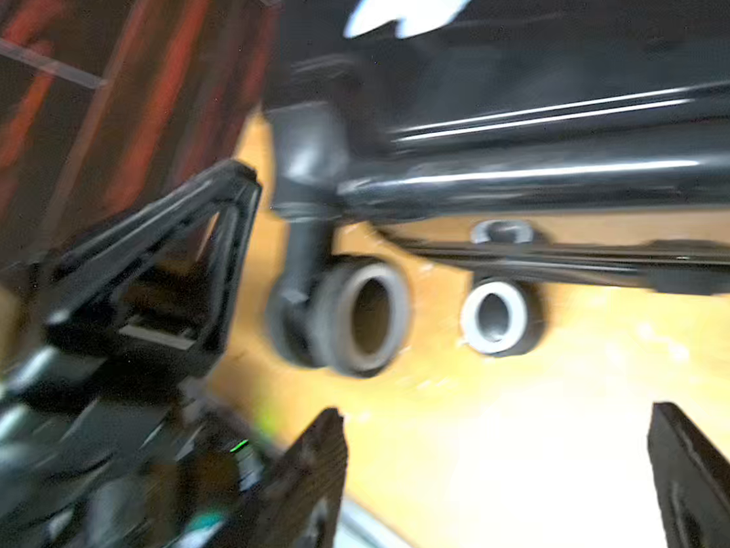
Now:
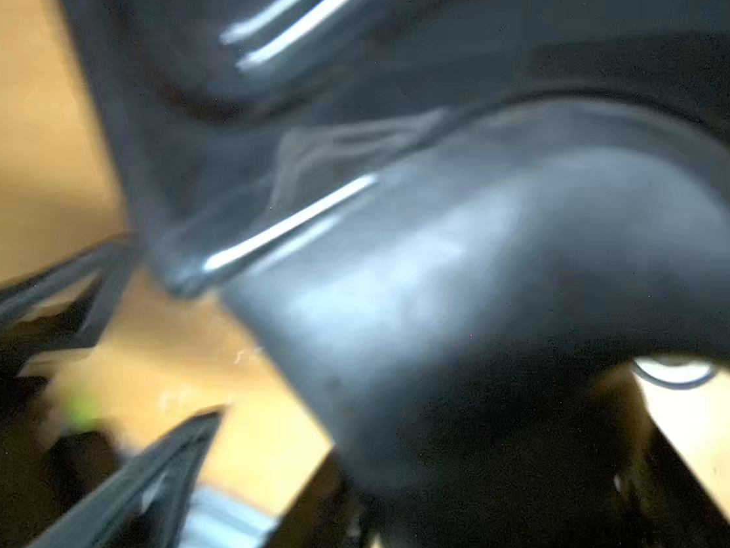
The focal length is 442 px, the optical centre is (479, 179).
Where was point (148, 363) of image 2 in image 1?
[328, 385]
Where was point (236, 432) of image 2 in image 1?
[401, 466]
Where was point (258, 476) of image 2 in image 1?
[415, 518]
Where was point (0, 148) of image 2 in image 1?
hidden
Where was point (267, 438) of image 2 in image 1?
[431, 476]
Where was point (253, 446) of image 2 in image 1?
[416, 483]
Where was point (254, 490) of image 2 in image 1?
[408, 533]
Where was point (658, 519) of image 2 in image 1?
on the gripper
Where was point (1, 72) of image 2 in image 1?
[264, 136]
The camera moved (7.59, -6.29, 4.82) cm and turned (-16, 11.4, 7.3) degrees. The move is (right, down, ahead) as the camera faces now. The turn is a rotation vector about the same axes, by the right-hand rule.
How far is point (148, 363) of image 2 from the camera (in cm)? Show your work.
Match in image 1: (328, 385)
Lens distortion: small, but non-square pixels can throw off triangulation
Depth ≈ 39.7 cm
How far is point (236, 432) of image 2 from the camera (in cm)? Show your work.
Match in image 1: (401, 466)
Lens distortion: small, but non-square pixels can throw off triangulation
Depth ≈ 36.2 cm
